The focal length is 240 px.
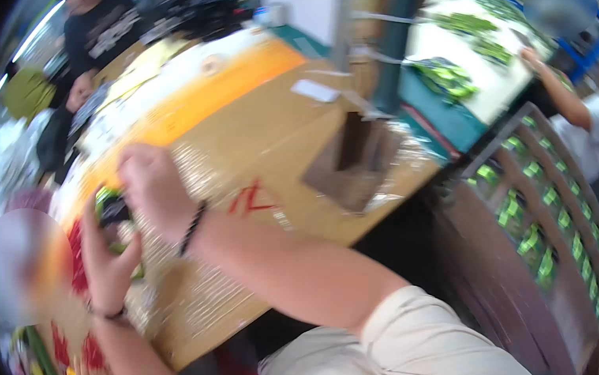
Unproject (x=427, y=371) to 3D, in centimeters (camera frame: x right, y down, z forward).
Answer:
(11.0, 16.8, 15.1)

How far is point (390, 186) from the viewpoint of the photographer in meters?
0.333

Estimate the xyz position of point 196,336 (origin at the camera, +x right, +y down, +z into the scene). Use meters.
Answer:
(-0.155, 0.201, 0.272)

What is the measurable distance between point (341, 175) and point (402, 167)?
0.100m

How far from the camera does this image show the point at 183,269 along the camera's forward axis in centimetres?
30.2

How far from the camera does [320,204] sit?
325 millimetres

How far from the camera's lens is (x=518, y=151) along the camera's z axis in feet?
1.163

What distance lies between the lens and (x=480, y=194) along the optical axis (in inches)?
12.75

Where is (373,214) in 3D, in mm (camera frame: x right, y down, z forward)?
(101, 36, 319)

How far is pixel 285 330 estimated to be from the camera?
20.70 inches

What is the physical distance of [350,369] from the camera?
0.229 meters

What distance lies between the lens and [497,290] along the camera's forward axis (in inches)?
14.34

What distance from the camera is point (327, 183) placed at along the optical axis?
12.95 inches
